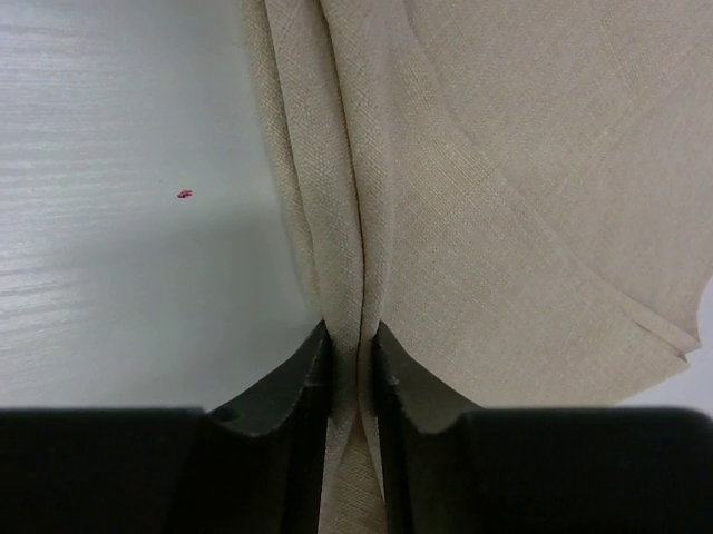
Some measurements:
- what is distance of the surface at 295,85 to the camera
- Roughly 0.121 m from the viewpoint.
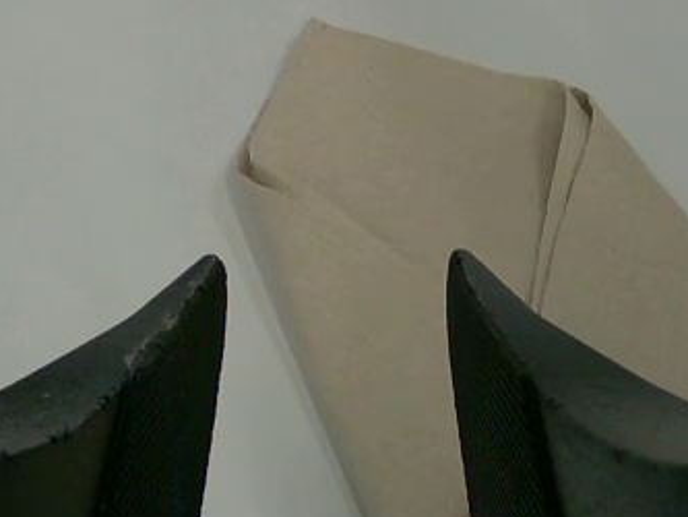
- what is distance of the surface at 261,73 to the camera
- Roughly 0.480 m from the viewpoint.
